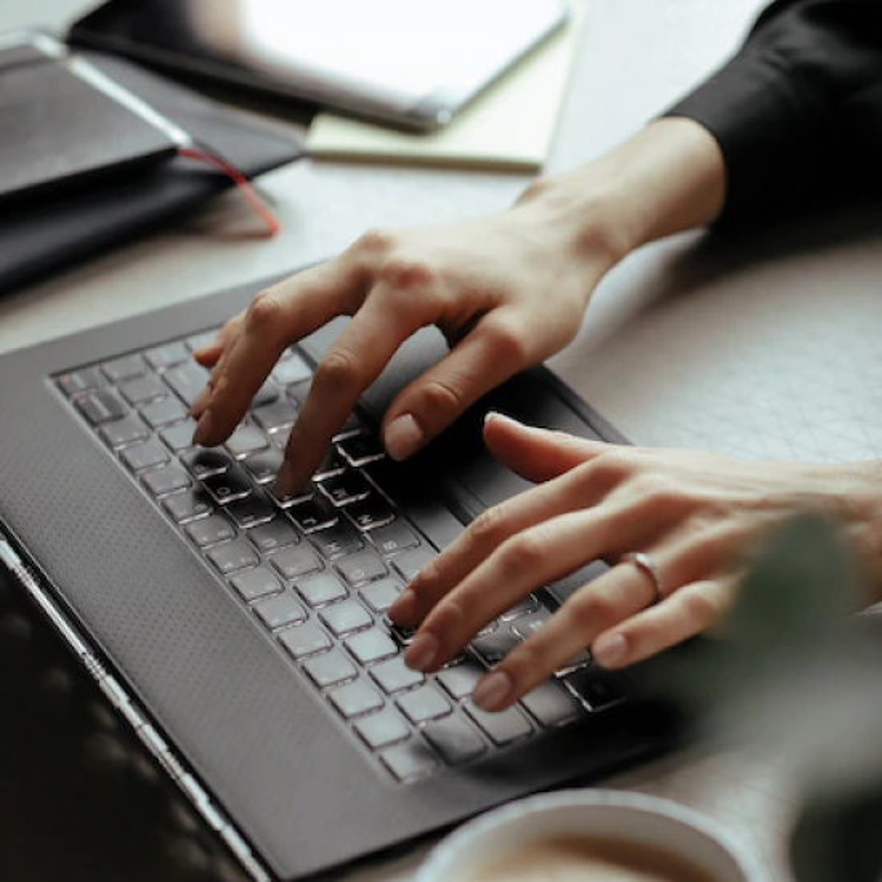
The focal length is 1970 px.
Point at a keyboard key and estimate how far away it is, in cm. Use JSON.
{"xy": [501, 724], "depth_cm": 69.1}
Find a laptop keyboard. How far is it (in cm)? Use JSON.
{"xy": [319, 558], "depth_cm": 76.5}
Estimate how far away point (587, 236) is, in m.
0.91
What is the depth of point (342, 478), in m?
0.81
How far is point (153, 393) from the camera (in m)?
0.86
